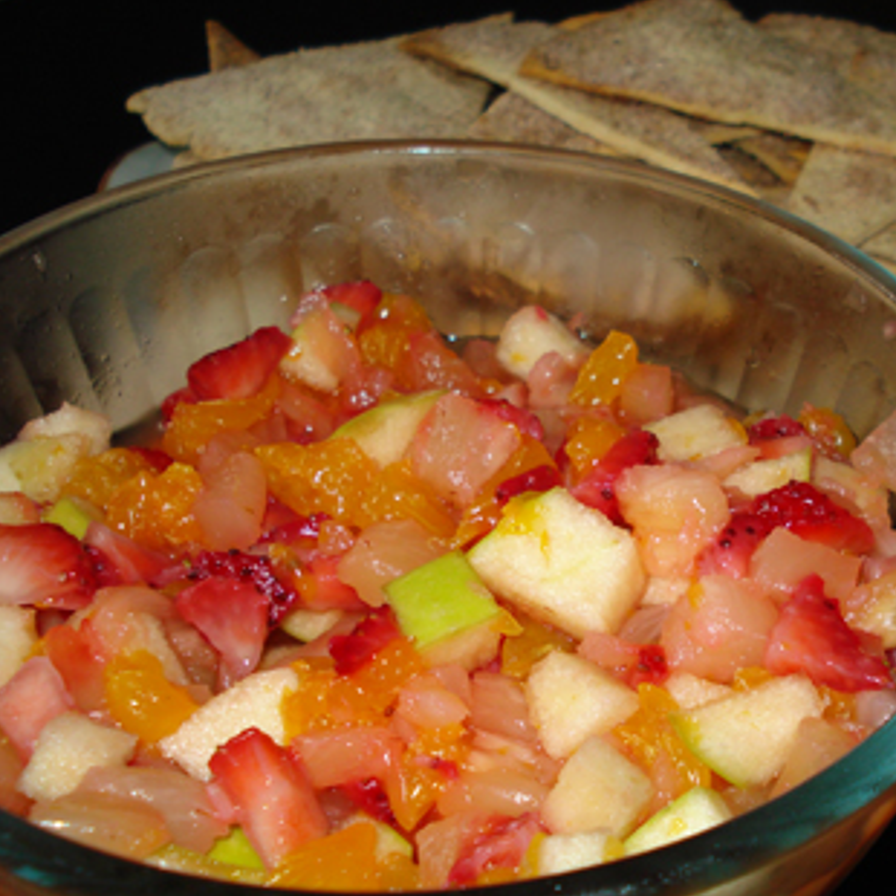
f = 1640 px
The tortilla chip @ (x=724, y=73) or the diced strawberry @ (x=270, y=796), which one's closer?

the diced strawberry

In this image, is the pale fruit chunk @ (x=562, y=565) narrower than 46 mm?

yes

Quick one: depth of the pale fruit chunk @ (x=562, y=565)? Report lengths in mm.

229 mm

